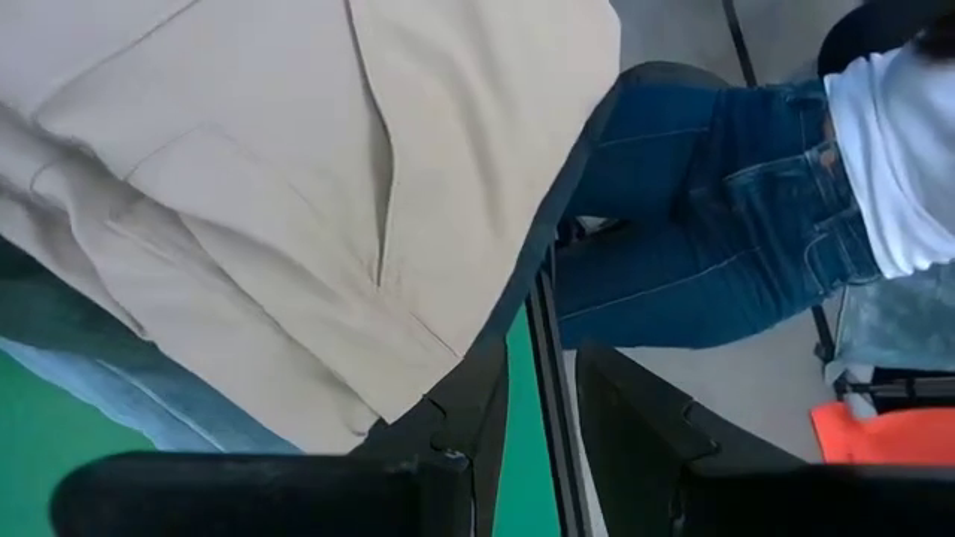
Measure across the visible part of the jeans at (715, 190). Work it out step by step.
True size: about 38.2 cm
Edges: (714, 90), (718, 345)
Size in the image = sqrt((718 - 714)^2 + (345 - 90)^2) = 255 px
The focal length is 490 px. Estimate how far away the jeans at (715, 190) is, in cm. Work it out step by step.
Depth = focal length * true size / size in the image = 490 * 38.2 / 255 = 73.4 cm
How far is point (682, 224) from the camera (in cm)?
70.8
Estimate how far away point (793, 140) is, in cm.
64.4
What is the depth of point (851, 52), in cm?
72.4
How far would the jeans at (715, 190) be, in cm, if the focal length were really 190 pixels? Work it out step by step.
Depth = focal length * true size / size in the image = 190 * 38.2 / 255 = 28.5 cm
